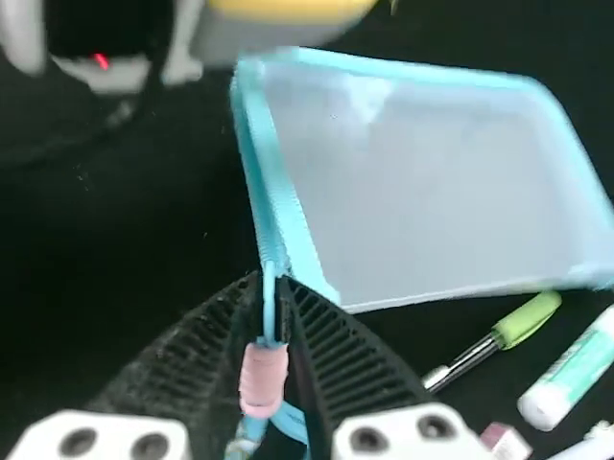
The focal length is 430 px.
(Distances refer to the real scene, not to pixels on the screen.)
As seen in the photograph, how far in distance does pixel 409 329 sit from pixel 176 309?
0.394 feet

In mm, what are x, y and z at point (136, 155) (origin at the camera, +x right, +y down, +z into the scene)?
(-83, -35, 222)

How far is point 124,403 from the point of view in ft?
0.27

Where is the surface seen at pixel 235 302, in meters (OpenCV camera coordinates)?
(-0.017, 0.020, 0.113)

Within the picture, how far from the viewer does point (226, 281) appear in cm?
21.6

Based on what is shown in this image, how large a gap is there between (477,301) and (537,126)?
13.0 cm

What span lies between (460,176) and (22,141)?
0.24 metres

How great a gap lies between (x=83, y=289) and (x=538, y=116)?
0.29 m

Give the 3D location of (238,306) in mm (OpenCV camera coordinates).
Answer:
(-16, 21, 111)

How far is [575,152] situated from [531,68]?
6.5 centimetres

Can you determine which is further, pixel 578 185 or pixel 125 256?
pixel 578 185

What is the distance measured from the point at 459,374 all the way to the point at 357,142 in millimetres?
136

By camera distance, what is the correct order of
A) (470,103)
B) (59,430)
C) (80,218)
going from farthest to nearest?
(470,103) > (80,218) > (59,430)

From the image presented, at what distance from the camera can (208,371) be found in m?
0.09

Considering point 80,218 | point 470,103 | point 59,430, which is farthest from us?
point 470,103

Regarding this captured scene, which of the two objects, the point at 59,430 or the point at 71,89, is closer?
the point at 59,430

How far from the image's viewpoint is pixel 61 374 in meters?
0.19

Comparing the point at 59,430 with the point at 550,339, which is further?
the point at 550,339

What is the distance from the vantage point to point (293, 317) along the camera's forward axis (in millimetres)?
112

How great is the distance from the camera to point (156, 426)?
75mm

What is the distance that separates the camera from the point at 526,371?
239 millimetres

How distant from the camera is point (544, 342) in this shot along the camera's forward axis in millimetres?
246

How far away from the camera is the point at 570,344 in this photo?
250 mm
